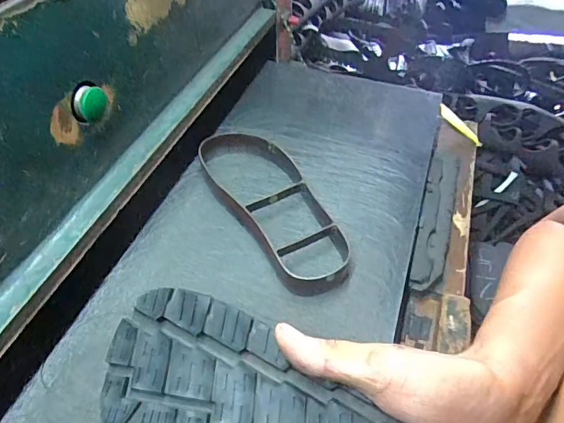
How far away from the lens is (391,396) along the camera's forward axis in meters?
0.212

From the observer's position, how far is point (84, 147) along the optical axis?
0.469 meters

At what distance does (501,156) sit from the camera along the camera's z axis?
55.02 inches

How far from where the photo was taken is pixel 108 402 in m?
0.249

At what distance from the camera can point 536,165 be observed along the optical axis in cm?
142.3

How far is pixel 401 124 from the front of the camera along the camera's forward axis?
76.1 centimetres

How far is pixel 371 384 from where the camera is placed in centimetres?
21.4

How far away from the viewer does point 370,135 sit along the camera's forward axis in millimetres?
740

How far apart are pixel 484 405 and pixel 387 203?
43.5cm

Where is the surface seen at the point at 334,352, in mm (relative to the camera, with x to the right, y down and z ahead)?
(27, 71, 221)

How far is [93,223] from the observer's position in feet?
1.543

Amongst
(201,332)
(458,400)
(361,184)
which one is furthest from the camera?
(361,184)

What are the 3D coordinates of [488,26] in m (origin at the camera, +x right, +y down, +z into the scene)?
(1.021, -0.914, 2.161)

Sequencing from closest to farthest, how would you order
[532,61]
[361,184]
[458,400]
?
[458,400] → [361,184] → [532,61]

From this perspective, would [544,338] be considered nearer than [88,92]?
Yes

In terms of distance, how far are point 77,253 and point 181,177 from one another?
22.9 cm

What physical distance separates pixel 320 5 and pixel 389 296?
159.8 centimetres

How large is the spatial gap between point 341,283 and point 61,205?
1.088 feet

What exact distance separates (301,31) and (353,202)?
1.284 meters

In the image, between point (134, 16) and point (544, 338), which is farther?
point (134, 16)

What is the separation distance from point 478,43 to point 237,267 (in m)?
1.973

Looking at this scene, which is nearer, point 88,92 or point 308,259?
point 88,92

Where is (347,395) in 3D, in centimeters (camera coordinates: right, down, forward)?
(3.5, 9.8, 23.2)
